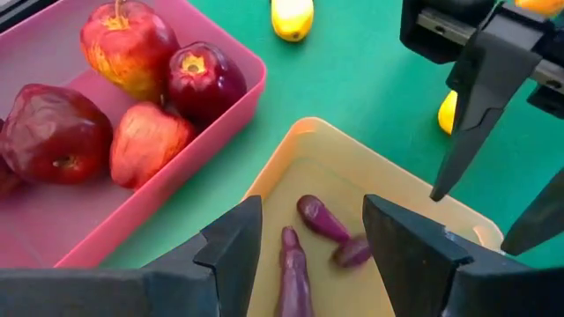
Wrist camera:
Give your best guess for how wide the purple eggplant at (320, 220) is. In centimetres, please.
2.4 centimetres

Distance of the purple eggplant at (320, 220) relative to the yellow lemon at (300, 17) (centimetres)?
21.7 centimetres

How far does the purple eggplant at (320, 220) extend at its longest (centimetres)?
5.5 centimetres

